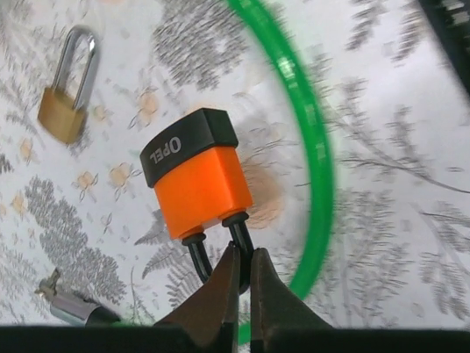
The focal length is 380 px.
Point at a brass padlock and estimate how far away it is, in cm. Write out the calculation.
Pixel: (61, 116)
Edges: (56, 138), (84, 26)
Apparent size = sqrt((84 - 56)^2 + (138 - 26)^2) = 115 px
Actual size: about 7.2 cm
Distance = focal length * actual size / apparent size = 380 * 7.2 / 115 = 23.8 cm
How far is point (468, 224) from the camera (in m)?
0.166
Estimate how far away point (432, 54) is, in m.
0.149
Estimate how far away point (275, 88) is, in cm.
18.2
